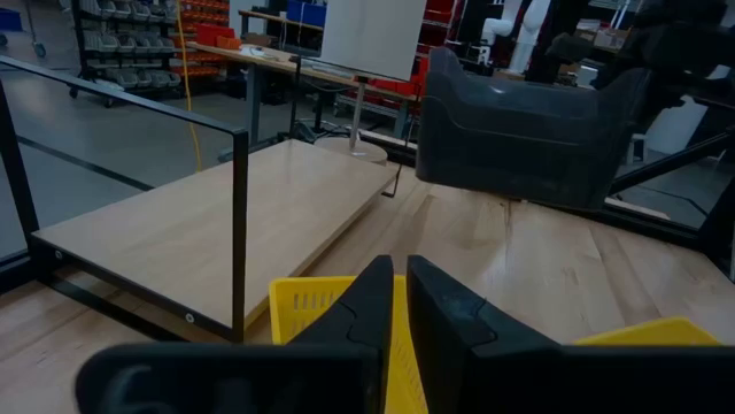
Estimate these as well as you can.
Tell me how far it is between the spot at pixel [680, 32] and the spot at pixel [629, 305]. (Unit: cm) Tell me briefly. ~31.1 cm
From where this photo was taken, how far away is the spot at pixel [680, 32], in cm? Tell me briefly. About 31.9 cm from the camera.
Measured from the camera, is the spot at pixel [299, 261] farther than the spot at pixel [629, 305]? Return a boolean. false
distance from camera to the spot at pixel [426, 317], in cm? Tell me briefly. Roughly 8.4 cm from the viewpoint.
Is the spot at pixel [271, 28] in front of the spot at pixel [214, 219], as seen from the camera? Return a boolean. false
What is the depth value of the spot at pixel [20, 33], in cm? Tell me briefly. That's 339.1 cm.
